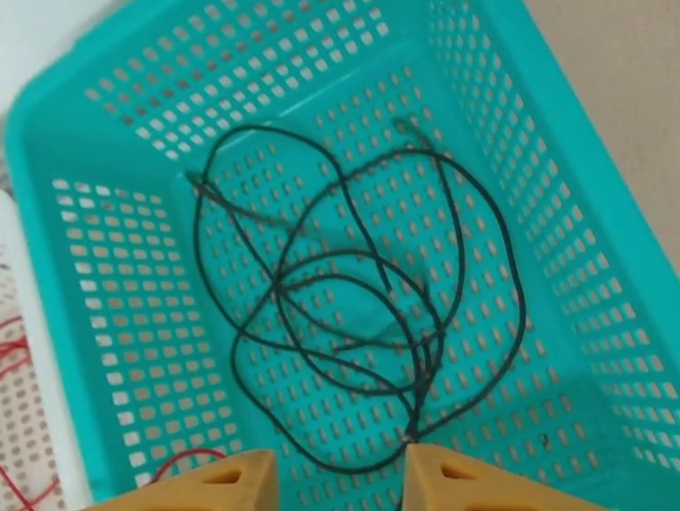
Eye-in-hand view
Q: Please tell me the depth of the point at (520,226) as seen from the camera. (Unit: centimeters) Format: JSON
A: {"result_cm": 29.5}
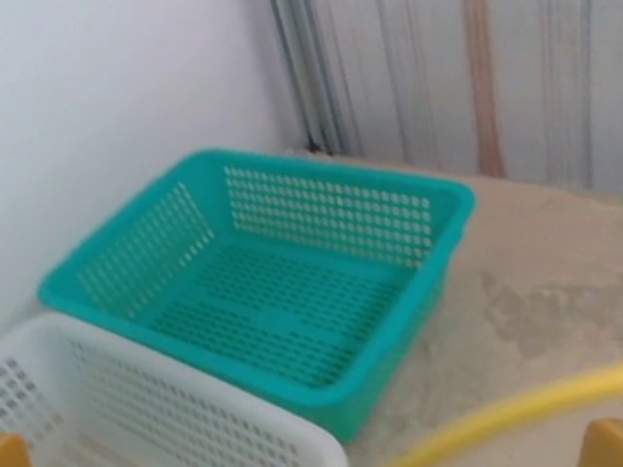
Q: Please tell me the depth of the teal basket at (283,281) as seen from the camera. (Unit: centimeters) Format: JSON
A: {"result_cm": 71.2}
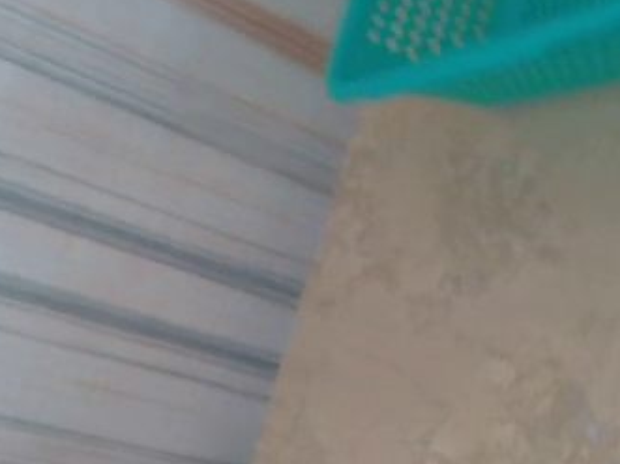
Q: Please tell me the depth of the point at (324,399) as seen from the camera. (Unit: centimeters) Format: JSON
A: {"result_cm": 56.5}
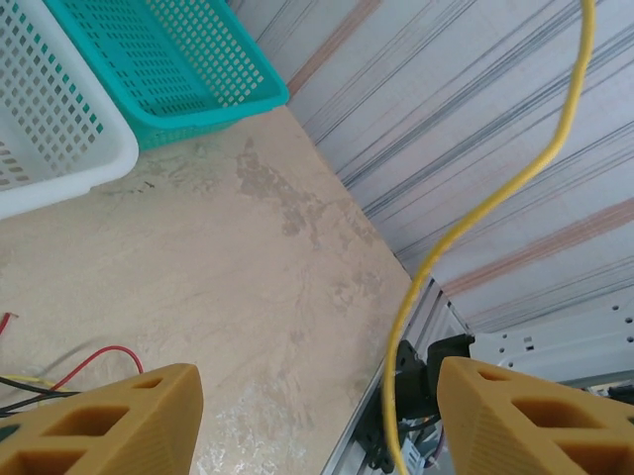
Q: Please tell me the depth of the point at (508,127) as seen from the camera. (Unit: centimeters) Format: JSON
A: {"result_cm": 63.3}
